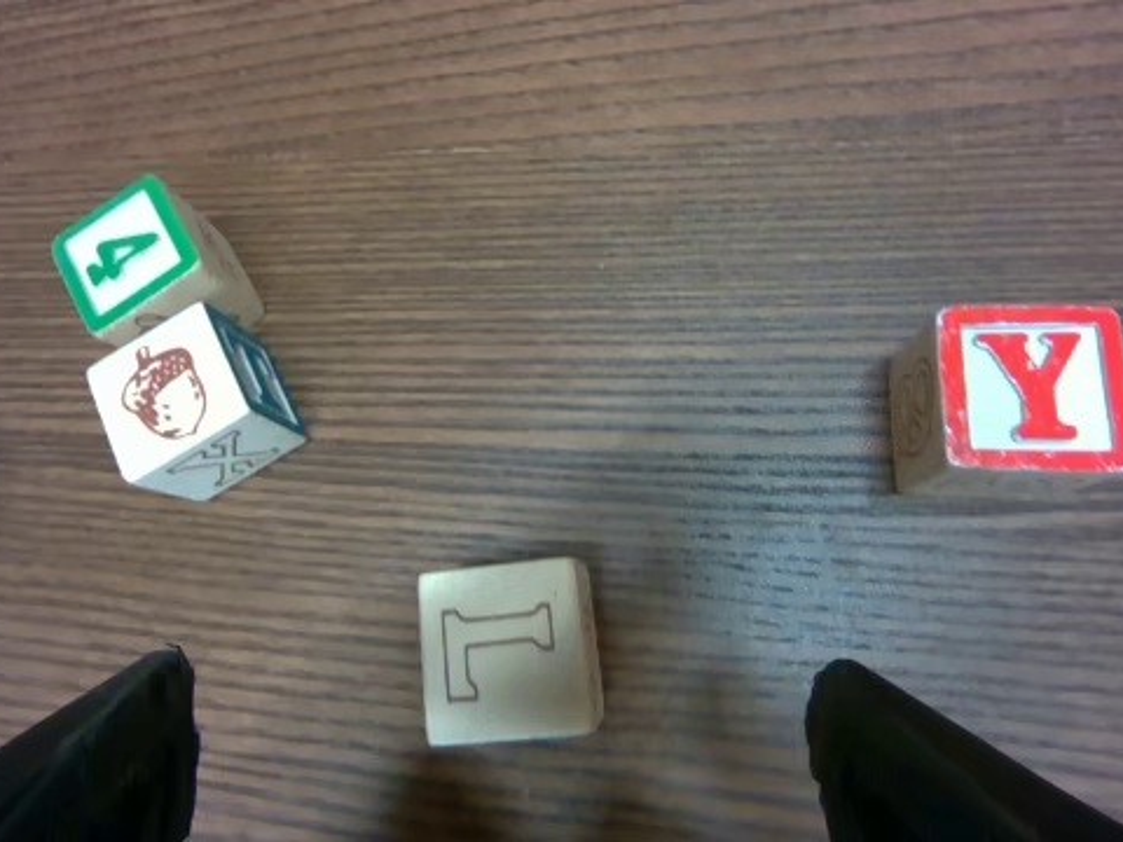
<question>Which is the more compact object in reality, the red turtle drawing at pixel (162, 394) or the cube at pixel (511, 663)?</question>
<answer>the red turtle drawing</answer>
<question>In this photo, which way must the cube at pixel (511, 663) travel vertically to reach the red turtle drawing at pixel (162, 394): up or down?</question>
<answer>up</answer>
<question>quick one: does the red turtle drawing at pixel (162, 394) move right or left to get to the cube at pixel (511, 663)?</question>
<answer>right</answer>
